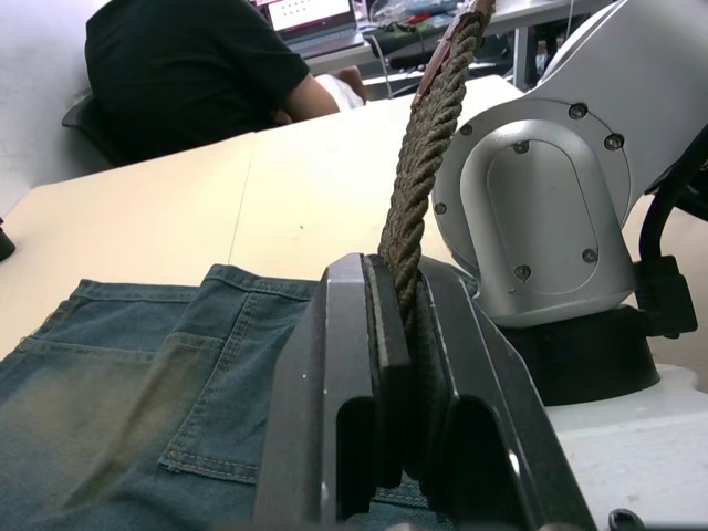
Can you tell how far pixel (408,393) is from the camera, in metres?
0.063 m
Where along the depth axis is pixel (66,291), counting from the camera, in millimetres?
464 mm
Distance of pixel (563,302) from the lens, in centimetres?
14.4 cm
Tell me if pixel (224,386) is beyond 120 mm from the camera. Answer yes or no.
yes
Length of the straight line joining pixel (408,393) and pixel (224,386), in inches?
10.5 in
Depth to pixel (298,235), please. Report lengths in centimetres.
46.4 cm
